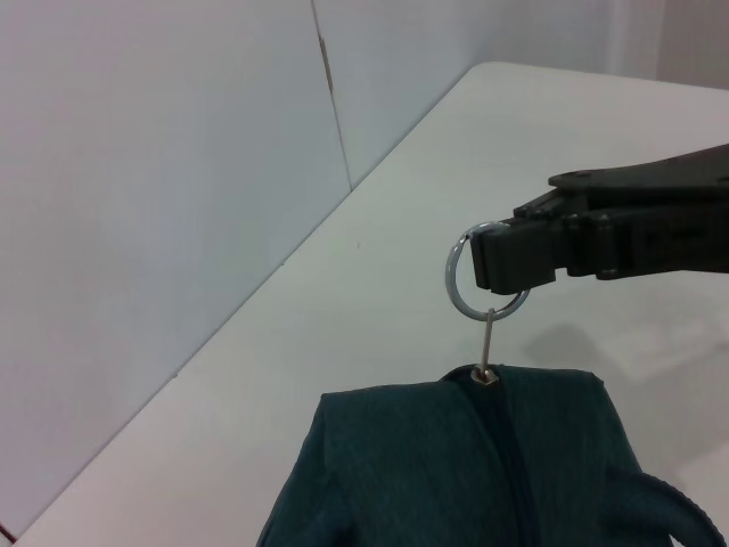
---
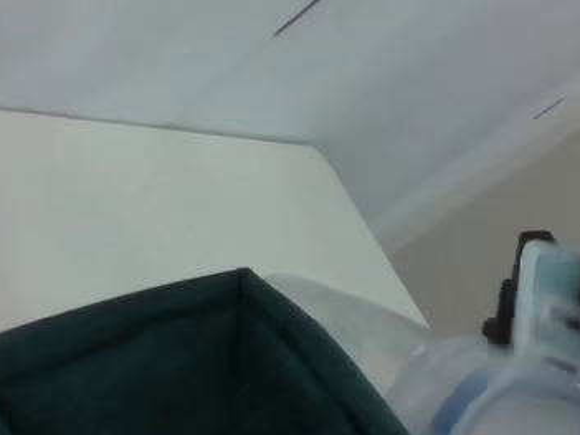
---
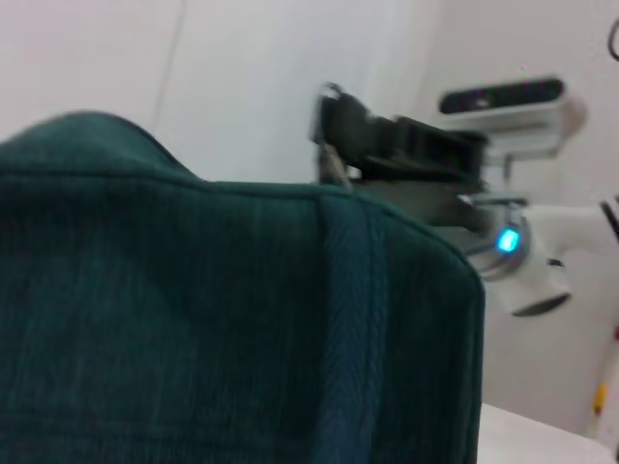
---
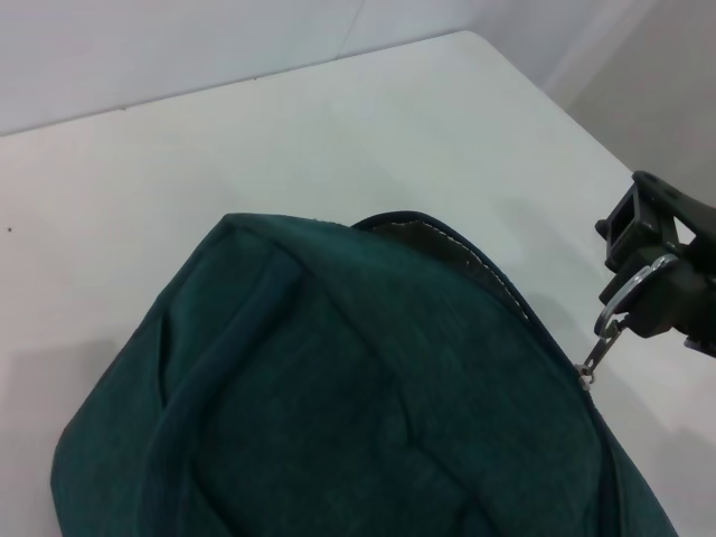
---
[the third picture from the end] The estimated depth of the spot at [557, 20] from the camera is 37 inches.
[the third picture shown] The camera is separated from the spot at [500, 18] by 56 inches.
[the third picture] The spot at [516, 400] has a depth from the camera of 52 inches.
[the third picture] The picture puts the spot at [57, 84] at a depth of 20 inches.
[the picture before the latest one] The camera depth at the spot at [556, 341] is 51 inches.
